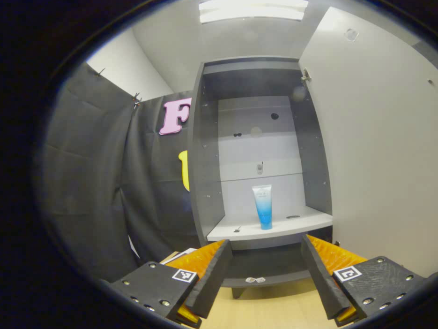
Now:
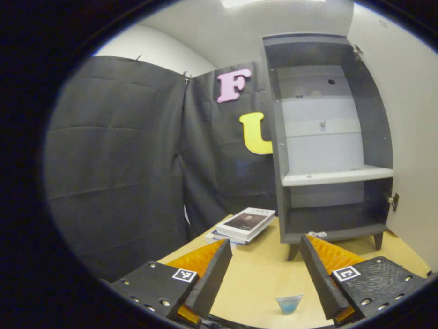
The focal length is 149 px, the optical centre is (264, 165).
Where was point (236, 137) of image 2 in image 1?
[174, 175]
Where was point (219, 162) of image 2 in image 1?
[158, 200]
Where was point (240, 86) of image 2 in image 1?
[184, 117]
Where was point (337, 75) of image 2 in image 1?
[282, 108]
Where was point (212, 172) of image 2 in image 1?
[152, 210]
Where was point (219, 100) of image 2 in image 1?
[161, 131]
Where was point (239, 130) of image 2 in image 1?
[178, 168]
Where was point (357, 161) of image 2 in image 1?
[296, 205]
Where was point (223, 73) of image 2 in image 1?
[170, 100]
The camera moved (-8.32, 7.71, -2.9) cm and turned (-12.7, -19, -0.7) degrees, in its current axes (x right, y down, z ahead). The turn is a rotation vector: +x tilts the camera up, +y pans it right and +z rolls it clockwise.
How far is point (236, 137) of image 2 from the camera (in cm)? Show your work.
Match in image 1: (174, 175)
Lens distortion: too large to triangulate
Depth ≈ 99.4 cm
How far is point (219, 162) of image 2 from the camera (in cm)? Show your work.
Match in image 1: (158, 200)
Lens distortion: too large to triangulate
Depth ≈ 101.6 cm
